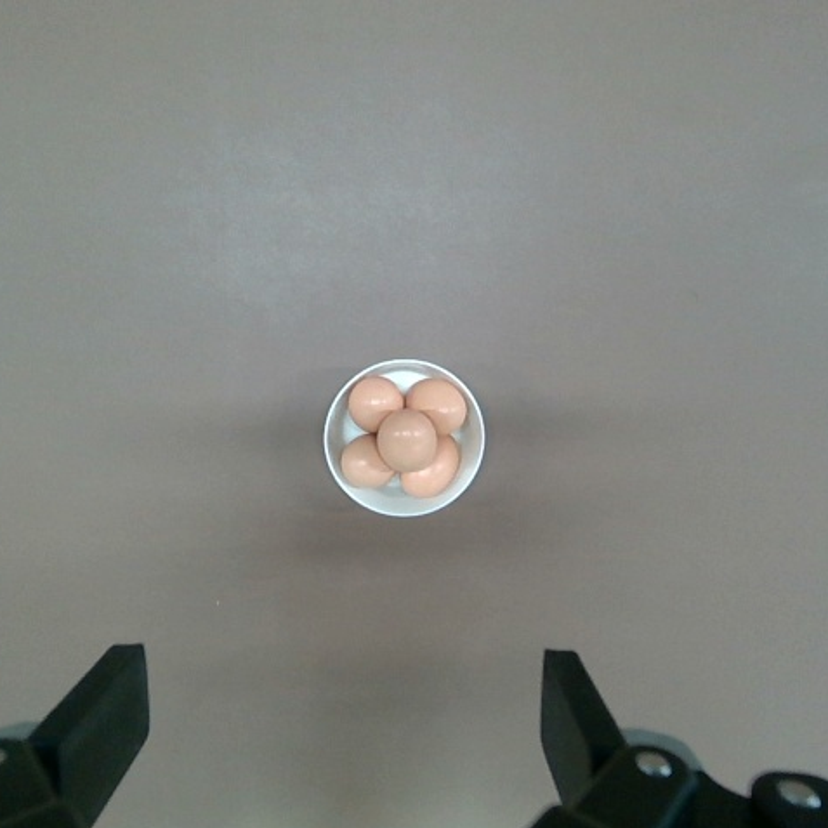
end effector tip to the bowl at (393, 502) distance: 35.5 cm
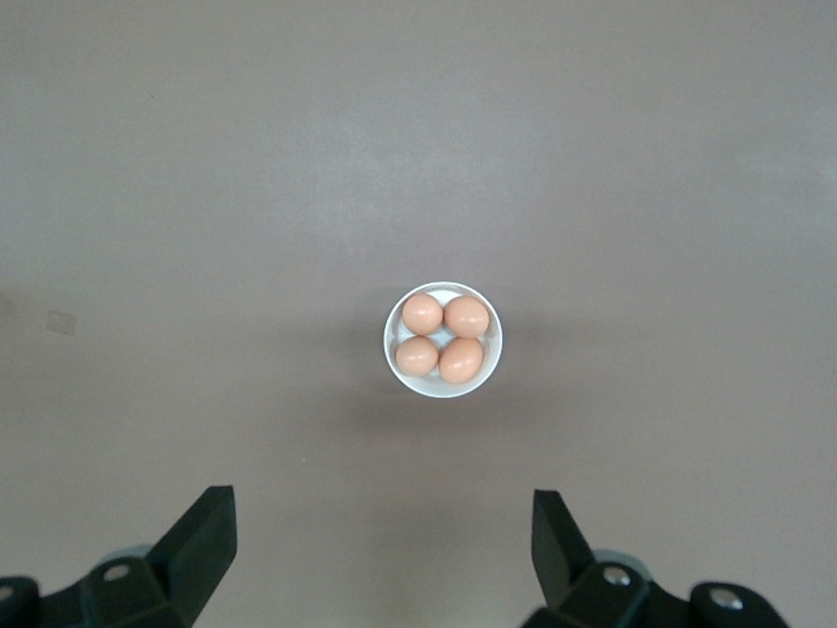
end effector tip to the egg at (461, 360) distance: 35.7 cm
